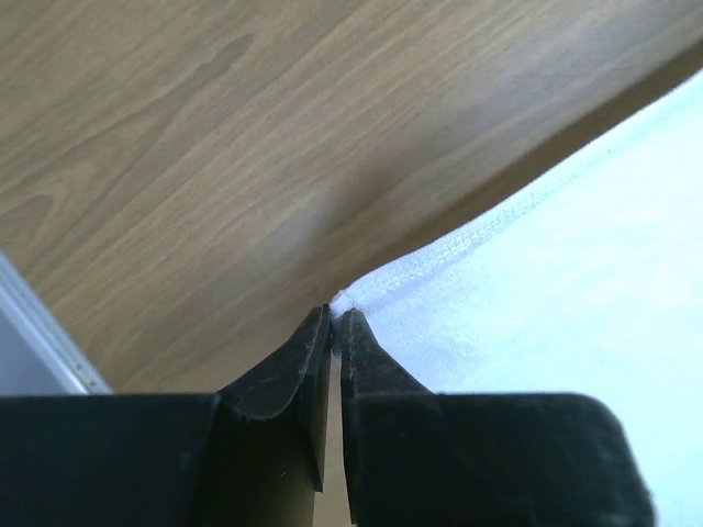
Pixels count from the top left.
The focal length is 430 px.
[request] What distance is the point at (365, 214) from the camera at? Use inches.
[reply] It's roughly 8.9 inches from the lens.
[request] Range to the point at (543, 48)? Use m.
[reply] It's roughly 0.214 metres from the lens.
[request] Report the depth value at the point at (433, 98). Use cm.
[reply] 21.8 centimetres.
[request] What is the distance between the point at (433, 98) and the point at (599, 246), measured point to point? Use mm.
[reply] It comes to 116 millimetres.
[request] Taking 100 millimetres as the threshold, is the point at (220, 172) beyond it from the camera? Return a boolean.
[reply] true
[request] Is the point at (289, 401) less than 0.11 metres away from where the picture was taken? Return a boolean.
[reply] true
